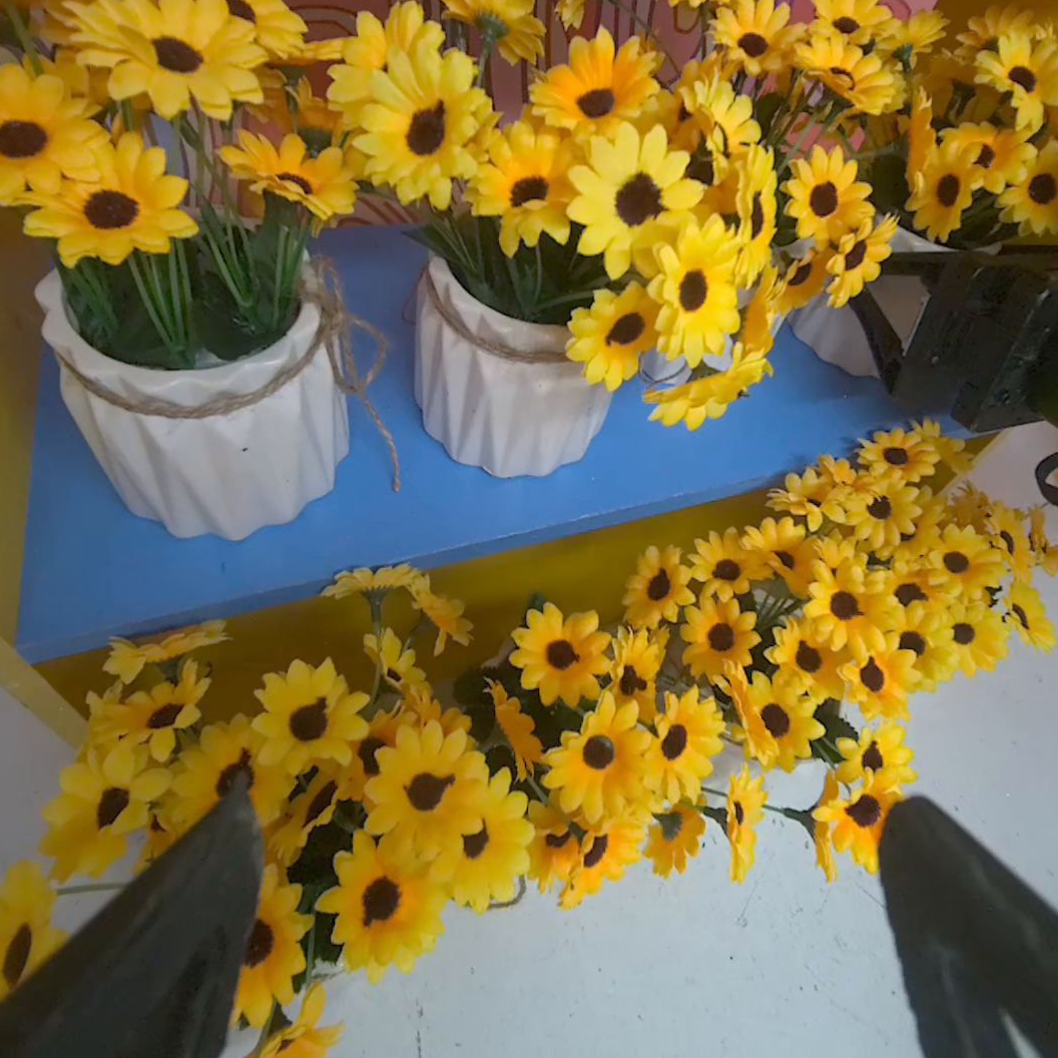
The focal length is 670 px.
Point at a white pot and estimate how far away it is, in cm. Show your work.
Position in the image: (513, 418)
Opposite edges: (415, 341), (592, 439)
Size in pixels = sqrt((592 - 415)**2 + (439 - 341)**2) = 202 px
Actual size ~ 8.4 cm
Depth = focal length * actual size / size in pixels = 670 * 8.4 / 202 = 27.9 cm
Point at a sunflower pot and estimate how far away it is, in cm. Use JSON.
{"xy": [840, 347], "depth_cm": 38.0}
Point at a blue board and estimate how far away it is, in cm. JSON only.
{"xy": [112, 580], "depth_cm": 23.8}
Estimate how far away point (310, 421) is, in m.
0.24
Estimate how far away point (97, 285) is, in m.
0.20
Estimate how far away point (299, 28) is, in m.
0.18
